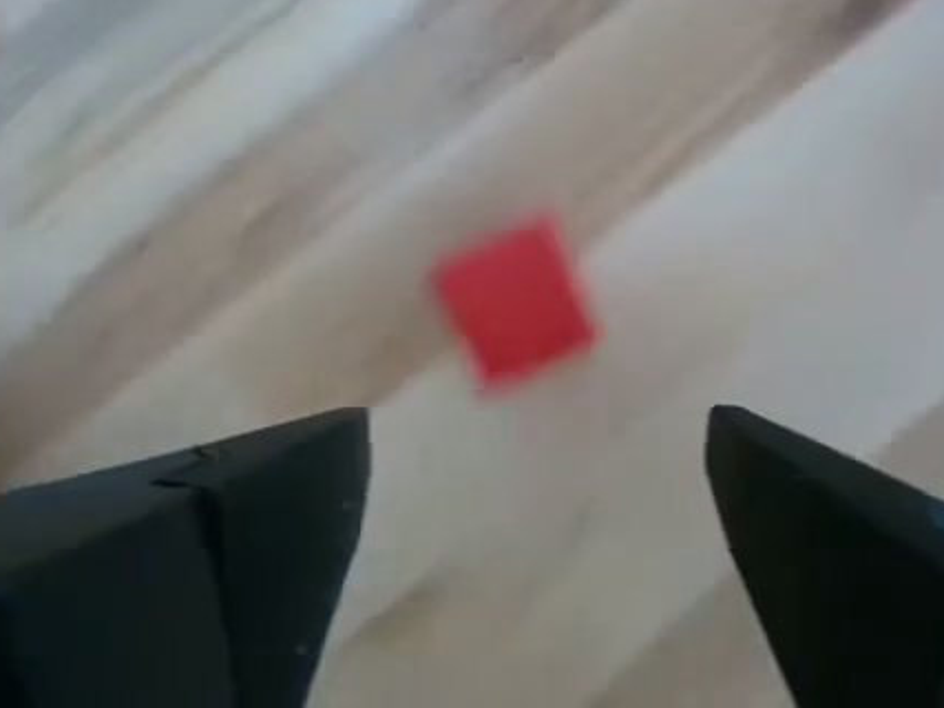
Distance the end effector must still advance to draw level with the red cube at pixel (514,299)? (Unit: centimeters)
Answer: 5.2 centimeters
